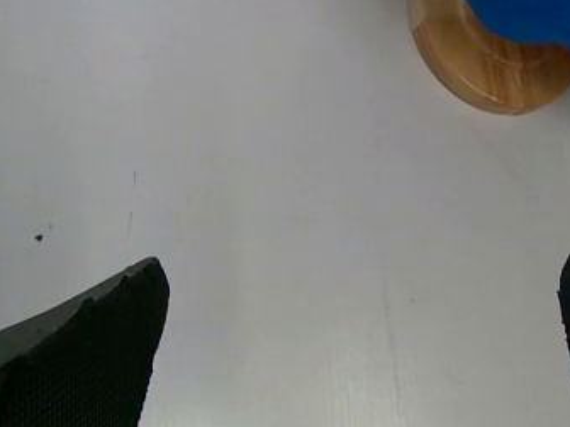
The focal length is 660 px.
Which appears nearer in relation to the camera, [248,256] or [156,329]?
[156,329]

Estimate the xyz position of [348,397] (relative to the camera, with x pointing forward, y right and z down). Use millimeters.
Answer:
(427, 42, 119)

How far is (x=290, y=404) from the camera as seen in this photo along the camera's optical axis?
0.417 meters

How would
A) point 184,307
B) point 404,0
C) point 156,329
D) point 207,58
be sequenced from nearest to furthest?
point 156,329
point 184,307
point 207,58
point 404,0

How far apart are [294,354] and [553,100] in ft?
1.004

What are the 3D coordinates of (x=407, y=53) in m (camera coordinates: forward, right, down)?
(0.500, 0.095, -0.124)

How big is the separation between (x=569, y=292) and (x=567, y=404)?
1.268ft

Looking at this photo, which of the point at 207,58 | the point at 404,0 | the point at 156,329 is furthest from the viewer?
the point at 404,0

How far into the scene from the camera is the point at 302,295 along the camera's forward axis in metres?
0.434

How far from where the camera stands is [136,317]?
0.134 m

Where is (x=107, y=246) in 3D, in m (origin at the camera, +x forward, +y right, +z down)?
(0.410, -0.105, 0.020)

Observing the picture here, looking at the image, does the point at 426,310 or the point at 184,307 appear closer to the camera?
the point at 184,307

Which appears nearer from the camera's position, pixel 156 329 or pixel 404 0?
pixel 156 329

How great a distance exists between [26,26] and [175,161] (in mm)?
124

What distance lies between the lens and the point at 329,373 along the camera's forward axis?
427mm

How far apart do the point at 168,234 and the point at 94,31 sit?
0.464ft

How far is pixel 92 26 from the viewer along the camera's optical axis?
0.438 m

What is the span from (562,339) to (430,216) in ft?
0.462

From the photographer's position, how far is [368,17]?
49.7 cm

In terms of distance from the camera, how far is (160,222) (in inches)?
16.59

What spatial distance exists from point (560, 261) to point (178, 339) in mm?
294

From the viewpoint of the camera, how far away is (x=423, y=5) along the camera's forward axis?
49.3 cm

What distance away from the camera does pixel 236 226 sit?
17.06 inches
